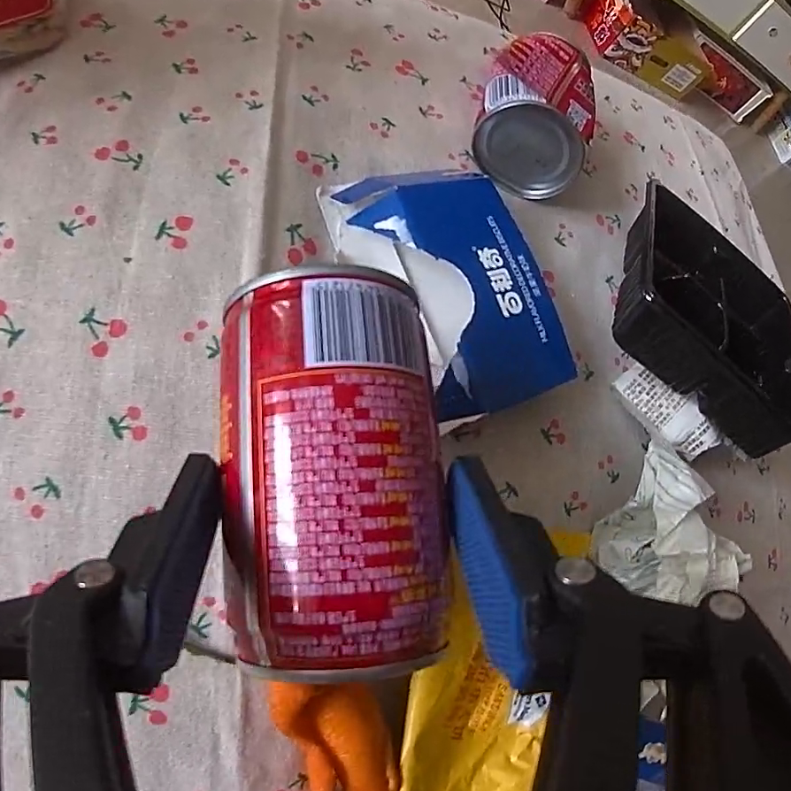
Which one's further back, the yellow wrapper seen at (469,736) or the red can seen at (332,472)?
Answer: The yellow wrapper is further away.
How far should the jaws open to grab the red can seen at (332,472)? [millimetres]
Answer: Approximately 44 mm.
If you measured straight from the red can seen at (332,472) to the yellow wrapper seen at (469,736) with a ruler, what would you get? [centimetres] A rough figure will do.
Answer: Estimated: 12 cm.
